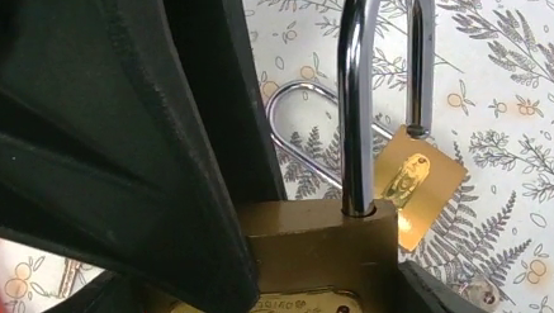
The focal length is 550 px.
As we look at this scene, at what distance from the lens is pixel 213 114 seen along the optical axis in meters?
0.139

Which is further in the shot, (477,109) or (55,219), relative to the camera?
(477,109)

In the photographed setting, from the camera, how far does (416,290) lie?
11.8 cm

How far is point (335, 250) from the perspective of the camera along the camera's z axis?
0.426 feet

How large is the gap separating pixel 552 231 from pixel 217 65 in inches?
9.76

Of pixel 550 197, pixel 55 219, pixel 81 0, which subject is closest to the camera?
pixel 81 0

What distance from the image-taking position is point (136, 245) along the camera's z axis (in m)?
0.120

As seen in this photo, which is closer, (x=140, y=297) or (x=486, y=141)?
(x=140, y=297)

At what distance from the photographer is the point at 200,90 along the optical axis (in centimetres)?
13.7

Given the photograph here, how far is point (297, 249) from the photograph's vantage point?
0.129 metres

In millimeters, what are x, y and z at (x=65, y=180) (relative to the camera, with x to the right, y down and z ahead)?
(-45, 5, 116)

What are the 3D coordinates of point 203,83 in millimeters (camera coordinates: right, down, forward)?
(-18, -18, 136)

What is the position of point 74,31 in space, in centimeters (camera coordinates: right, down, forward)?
(-3.7, -2.2, 10.1)

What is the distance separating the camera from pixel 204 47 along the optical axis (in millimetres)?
133

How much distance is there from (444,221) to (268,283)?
200 mm

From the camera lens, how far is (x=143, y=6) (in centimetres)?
9.5

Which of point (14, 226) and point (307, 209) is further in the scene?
point (307, 209)

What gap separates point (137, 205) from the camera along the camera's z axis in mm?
116

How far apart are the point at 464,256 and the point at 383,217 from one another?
0.636 feet

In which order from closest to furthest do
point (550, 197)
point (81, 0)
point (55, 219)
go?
point (81, 0), point (55, 219), point (550, 197)

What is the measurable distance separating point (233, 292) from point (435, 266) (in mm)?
204

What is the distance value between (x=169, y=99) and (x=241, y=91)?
1.41 inches

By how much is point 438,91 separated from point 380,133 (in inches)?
1.75
